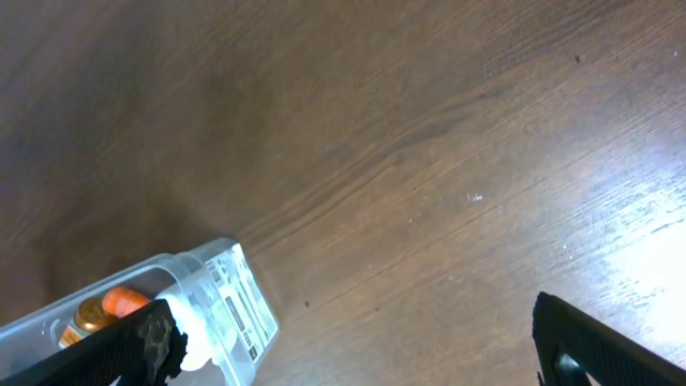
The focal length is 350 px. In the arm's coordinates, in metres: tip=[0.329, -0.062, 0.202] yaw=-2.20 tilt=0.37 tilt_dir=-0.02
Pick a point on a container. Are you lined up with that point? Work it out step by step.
Container: at (208, 271)
Spot straight below the gripper: (393, 201)
Offset right in the image ~ -0.141 m
Offset up in the image ~ -0.052 m
Image right, in the arm's axes = (cos(yaw), sin(yaw)) = (cos(-2.20), sin(-2.20)) = (-0.589, -0.808)
Image up, in the arm's axes = (-sin(yaw), cos(yaw)) = (0.808, -0.589)
Move = offset right * image right + offset up * image up = -0.141 * (-0.589, -0.808) + (-0.052) * (0.808, -0.589) = (0.041, 0.145) m
Goal = tip + move = (0.329, -0.062) + (0.041, 0.145) = (0.370, 0.083) m
Distance to move = sqrt(0.041**2 + 0.145**2) = 0.151 m
Lined up (within 0.02 m)? 0.151 >= 0.02, so no
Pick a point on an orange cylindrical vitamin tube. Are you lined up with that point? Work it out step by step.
Orange cylindrical vitamin tube: at (122, 300)
Spot straight below the gripper: (393, 201)
Offset right in the image ~ -0.266 m
Offset up in the image ~ -0.107 m
Image right, in the arm's axes = (cos(yaw), sin(yaw)) = (cos(-2.20), sin(-2.20)) = (-0.589, -0.808)
Image up, in the arm's axes = (-sin(yaw), cos(yaw)) = (0.808, -0.589)
Move = offset right * image right + offset up * image up = -0.266 * (-0.589, -0.808) + (-0.107) * (0.808, -0.589) = (0.070, 0.278) m
Goal = tip + move = (0.329, -0.062) + (0.070, 0.278) = (0.399, 0.216) m
Distance to move = sqrt(0.070**2 + 0.278**2) = 0.287 m
Lined up (within 0.02 m)? 0.287 >= 0.02, so no
